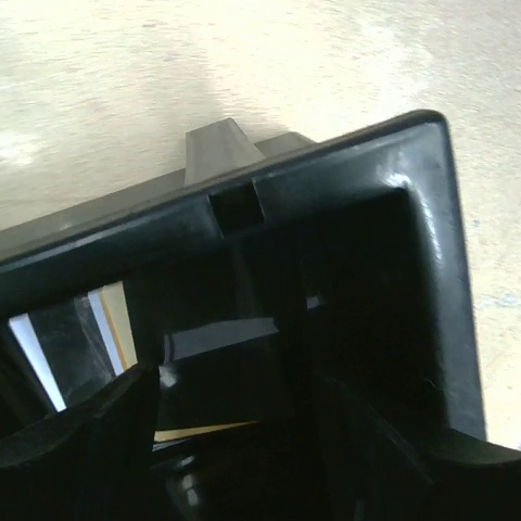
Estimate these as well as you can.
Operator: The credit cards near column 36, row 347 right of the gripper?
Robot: No
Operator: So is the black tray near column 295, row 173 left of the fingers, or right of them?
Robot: Right
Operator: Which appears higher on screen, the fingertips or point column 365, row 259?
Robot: Point column 365, row 259
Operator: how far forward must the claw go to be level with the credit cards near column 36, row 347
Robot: 0.5 inches
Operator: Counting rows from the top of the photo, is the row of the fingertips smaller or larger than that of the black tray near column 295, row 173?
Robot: Larger
